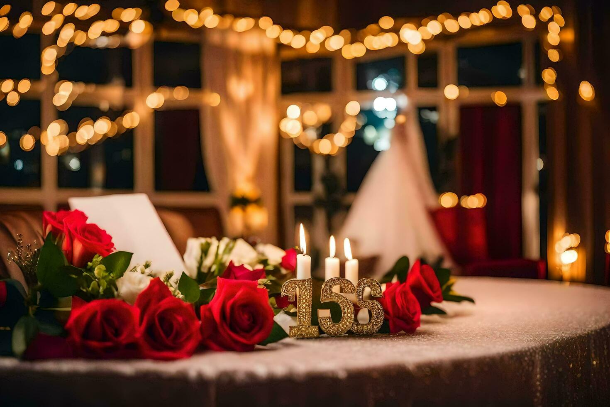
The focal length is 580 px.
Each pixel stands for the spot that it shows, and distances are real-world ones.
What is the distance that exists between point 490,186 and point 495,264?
1545mm

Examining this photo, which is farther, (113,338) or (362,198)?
(362,198)

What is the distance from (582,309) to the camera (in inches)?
50.4

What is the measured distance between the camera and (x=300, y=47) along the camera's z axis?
563 centimetres

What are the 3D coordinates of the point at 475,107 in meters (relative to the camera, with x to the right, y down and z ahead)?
(1.58, -0.89, 5.35)

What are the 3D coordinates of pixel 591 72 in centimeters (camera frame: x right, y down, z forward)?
(211, -96, 425)

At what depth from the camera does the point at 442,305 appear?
142cm

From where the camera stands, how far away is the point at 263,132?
18.4 feet

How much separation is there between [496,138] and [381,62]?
53.7 inches

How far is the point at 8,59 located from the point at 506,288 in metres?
4.49

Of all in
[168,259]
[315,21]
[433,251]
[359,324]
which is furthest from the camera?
[315,21]

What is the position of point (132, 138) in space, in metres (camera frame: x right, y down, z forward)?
(-1.59, -0.59, 5.30)

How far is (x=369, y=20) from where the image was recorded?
4.84 metres

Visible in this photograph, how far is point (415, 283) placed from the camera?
3.75 feet

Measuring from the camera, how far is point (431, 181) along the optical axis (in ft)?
17.2

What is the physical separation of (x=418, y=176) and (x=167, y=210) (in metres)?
2.08

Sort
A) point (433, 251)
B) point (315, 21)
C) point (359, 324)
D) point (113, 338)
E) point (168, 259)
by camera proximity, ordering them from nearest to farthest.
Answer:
point (113, 338)
point (359, 324)
point (168, 259)
point (433, 251)
point (315, 21)

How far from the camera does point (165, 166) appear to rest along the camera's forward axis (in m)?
5.50

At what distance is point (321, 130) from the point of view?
5.95 meters

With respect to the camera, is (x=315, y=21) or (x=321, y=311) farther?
(x=315, y=21)

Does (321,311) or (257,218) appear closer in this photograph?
(321,311)

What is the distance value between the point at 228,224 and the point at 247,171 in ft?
1.75

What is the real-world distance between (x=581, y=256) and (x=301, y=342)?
159 inches
